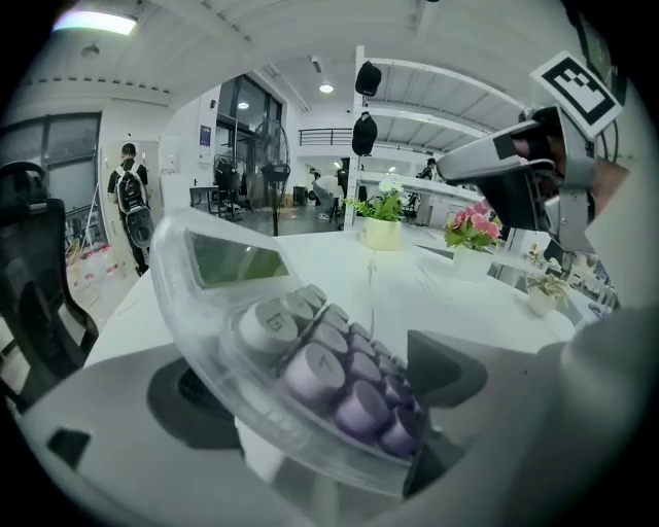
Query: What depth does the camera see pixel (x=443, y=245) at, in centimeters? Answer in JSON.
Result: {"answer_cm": 93.8}
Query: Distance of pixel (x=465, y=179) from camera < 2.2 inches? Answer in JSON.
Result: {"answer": false}
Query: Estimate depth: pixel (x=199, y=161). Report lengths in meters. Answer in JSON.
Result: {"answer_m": 2.228}
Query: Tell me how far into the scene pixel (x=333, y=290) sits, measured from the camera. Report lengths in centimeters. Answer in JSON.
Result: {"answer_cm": 22.6}
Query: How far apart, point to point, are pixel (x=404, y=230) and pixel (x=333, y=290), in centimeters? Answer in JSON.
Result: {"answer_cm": 119.1}
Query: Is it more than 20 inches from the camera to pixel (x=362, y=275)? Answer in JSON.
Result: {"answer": false}
